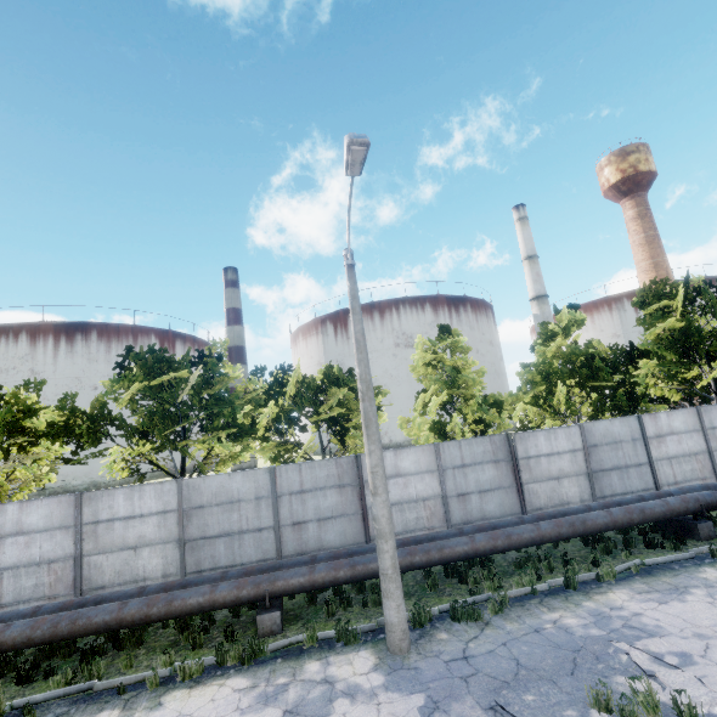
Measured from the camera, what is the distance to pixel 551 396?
61.6ft

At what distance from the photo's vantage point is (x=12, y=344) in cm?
6838

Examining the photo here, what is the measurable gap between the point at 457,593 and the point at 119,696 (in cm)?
784

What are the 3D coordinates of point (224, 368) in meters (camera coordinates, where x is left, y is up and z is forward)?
(5.71, -0.47, 16.45)

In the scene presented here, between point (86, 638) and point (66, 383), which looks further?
point (66, 383)

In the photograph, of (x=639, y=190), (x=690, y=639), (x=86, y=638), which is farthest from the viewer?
(x=639, y=190)

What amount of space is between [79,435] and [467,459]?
46.1 ft

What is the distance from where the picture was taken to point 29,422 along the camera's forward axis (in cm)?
1628

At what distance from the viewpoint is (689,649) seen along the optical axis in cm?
700

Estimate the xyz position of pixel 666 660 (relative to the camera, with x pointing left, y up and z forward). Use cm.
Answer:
(-530, -521, 674)

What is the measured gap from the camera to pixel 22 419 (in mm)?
15464

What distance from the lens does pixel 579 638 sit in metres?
7.73

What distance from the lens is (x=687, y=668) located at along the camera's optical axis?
21.2 feet

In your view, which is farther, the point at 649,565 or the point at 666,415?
the point at 666,415

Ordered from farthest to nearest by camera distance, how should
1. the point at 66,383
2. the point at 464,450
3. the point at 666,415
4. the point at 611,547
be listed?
the point at 66,383, the point at 666,415, the point at 464,450, the point at 611,547

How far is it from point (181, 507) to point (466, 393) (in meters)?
11.2

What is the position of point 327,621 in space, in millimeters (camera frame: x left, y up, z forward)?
(780, -6576, 9699)

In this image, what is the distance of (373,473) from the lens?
28.2 ft

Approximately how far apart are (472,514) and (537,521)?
2383mm

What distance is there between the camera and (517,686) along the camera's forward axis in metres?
6.47

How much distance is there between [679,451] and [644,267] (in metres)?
56.8

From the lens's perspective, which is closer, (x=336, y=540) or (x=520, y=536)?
(x=520, y=536)

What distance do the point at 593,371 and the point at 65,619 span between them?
2111cm
